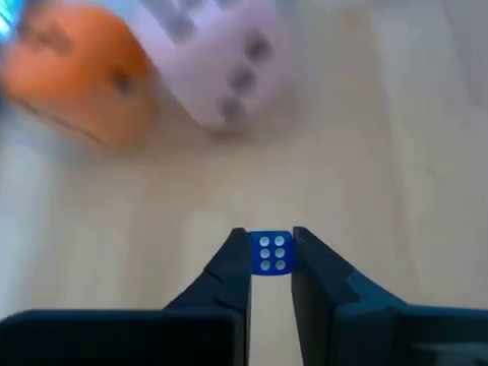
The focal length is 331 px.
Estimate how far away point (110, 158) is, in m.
0.272
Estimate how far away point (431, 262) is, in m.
0.170
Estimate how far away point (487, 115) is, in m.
0.189
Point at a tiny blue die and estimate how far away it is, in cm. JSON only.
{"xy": [272, 252], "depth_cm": 9.7}
